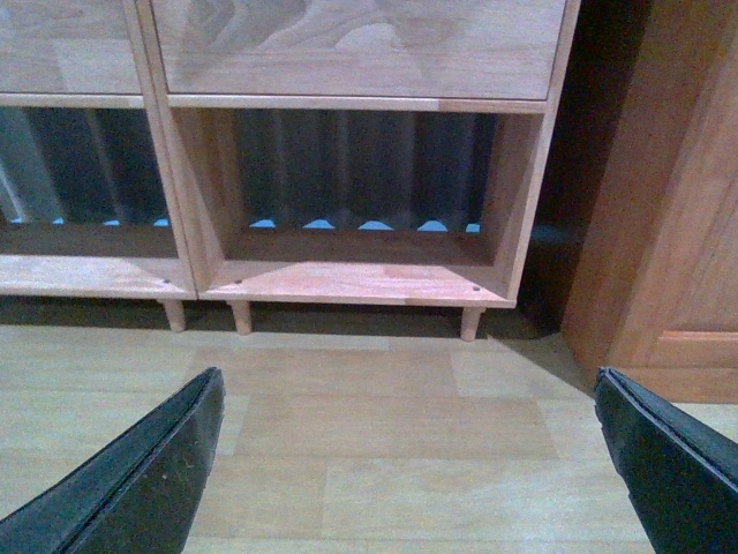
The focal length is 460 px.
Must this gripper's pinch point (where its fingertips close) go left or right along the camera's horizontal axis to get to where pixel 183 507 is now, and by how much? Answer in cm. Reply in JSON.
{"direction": "left", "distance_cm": 4.2}

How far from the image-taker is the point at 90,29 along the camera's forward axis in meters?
0.621

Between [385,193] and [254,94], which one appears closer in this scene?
[254,94]

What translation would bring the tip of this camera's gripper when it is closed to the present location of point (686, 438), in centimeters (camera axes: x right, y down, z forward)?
(4.6, 0.4, -2.4)

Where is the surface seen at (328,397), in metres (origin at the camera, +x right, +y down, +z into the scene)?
(-0.074, 0.205, 0.819)

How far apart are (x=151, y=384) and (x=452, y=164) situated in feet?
2.514

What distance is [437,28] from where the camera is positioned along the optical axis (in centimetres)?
61.2

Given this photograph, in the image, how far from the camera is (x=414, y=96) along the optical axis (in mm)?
652

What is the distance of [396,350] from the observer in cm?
93.1

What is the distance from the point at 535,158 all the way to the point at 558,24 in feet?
0.628

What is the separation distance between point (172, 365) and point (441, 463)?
0.518 meters

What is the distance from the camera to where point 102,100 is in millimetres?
662

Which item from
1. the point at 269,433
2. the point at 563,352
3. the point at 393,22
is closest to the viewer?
the point at 393,22

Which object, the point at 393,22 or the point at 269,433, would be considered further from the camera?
the point at 269,433

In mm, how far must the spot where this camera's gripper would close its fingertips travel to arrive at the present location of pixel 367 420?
712

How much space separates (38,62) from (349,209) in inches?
25.21

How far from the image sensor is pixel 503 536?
0.603 metres

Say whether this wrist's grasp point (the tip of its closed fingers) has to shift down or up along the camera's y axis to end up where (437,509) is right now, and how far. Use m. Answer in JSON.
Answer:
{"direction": "down", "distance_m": 0.295}

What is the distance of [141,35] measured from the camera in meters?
0.621

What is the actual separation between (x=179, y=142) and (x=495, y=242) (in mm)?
625

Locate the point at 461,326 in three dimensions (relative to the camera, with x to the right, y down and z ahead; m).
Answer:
(0.191, 0.090, 0.949)

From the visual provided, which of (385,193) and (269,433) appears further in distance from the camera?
(385,193)

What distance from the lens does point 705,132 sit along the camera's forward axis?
582 mm

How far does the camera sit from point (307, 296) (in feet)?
2.918

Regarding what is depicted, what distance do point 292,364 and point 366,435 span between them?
21.6 cm

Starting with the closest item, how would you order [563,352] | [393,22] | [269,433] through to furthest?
1. [393,22]
2. [269,433]
3. [563,352]

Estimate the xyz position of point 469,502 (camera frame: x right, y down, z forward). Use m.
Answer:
(0.142, 0.312, 0.648)
